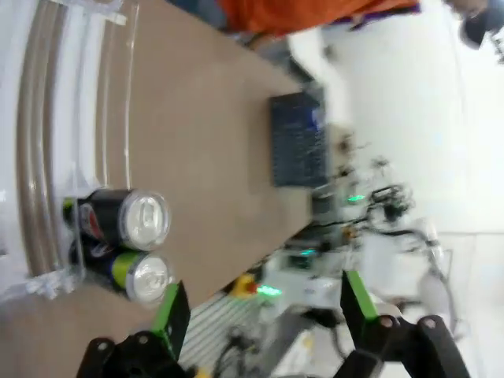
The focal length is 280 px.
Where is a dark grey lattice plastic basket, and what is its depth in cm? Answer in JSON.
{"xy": [298, 142], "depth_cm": 81.0}
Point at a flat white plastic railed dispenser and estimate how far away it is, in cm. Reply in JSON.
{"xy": [75, 118], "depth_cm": 29.8}
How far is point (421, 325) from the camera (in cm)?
8.7
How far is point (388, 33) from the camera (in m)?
3.452
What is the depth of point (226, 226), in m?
0.631
